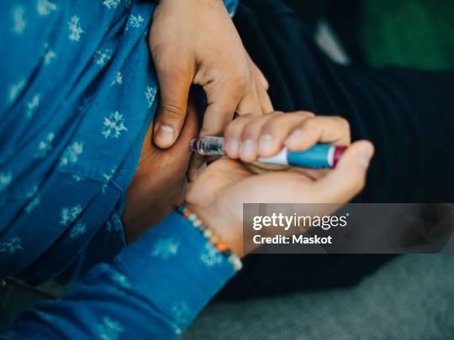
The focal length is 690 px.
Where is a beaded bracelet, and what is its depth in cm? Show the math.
Position in the image: (211, 237)
Endpoints: (177, 206), (241, 267)
Apparent size = sqrt((241 - 177)**2 + (267 - 206)**2) = 88 px
Physical size ~ 7.2 cm
Depth = focal length * physical size / apparent size = 690 * 7.2 / 88 = 56.5 cm
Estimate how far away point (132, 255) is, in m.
0.56
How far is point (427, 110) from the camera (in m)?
0.81
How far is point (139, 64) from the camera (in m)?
0.63
